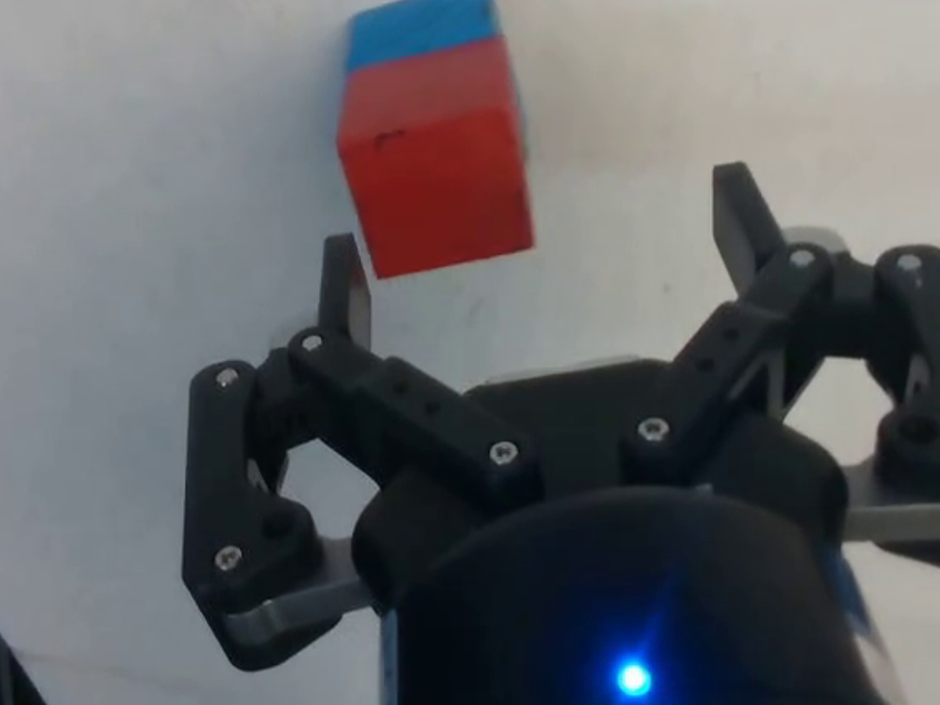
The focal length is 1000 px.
How far is the blue cube at (426, 22) from the red cube at (436, 156)?
The actual distance between the blue cube at (426, 22) and the red cube at (436, 156) is close to 7.3 centimeters.
Not the length, the width: how wide is the red cube at (436, 156)?
In reality, the red cube at (436, 156) is 5.1 centimeters wide.
Is the blue cube at (426, 22) or is the red cube at (436, 156) the farther one from the camera?
Out of the blue cube at (426, 22) and the red cube at (436, 156), the one further from the camera is the blue cube.
